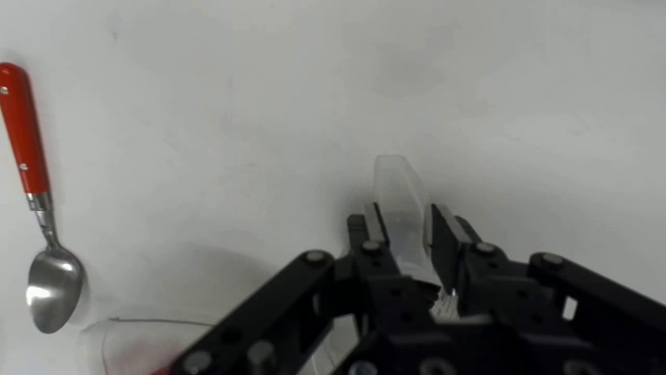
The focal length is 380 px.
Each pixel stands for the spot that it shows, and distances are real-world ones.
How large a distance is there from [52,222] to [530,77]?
0.343 m

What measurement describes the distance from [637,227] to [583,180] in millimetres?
56

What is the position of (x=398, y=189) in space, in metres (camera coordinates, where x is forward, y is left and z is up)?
(0.239, -0.042, -0.001)

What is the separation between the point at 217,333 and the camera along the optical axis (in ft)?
0.297

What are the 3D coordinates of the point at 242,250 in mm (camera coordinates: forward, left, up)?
(285, 67, -47)

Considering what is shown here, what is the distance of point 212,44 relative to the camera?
235mm

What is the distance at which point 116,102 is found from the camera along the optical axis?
0.248 metres

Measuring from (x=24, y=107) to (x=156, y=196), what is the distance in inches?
3.79

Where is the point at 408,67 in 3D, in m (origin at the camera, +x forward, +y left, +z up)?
(0.237, -0.047, 0.075)

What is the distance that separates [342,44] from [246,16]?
0.060 m

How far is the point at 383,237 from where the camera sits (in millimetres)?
139

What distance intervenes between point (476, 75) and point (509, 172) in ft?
0.228

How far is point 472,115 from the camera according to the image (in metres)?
0.246

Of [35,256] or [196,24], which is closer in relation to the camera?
[196,24]

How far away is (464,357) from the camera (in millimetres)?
86

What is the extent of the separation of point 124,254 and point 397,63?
0.791 feet

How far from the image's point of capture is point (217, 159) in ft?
0.856

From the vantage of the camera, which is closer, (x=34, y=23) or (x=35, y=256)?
(x=34, y=23)

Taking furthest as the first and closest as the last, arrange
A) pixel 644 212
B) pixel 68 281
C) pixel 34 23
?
pixel 68 281 > pixel 644 212 > pixel 34 23

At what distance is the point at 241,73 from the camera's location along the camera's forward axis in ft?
0.791

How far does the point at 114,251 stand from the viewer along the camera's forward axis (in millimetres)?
288

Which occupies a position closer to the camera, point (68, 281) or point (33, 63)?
point (33, 63)

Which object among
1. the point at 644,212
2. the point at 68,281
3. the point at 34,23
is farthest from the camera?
the point at 68,281
